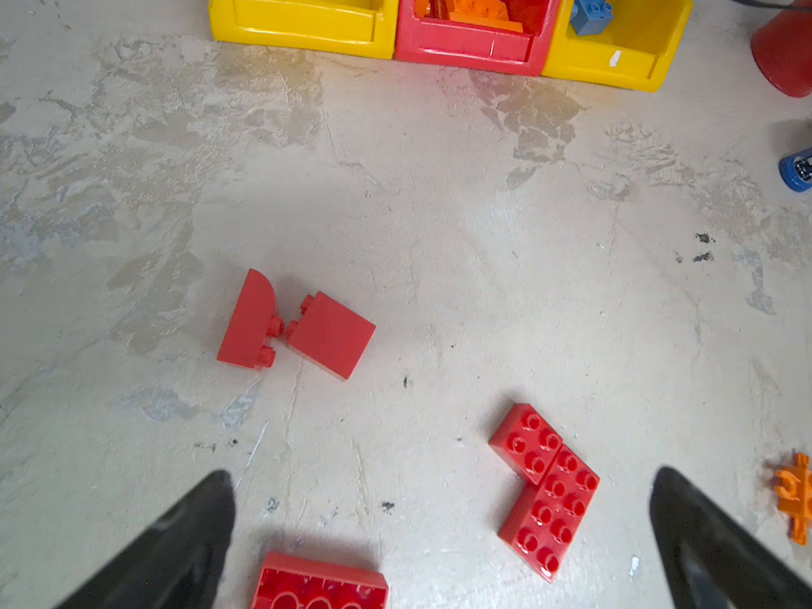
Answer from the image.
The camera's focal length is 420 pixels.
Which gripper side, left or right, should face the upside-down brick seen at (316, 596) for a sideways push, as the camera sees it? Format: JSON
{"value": "left"}
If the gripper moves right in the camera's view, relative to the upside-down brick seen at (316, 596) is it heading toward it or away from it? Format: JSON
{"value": "away from it"}
